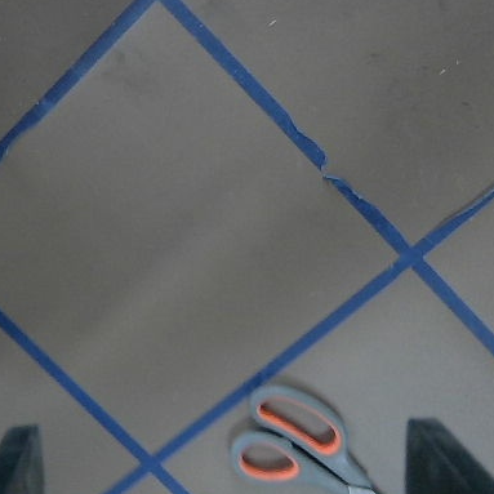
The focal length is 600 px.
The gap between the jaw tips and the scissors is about 12.0 inches.
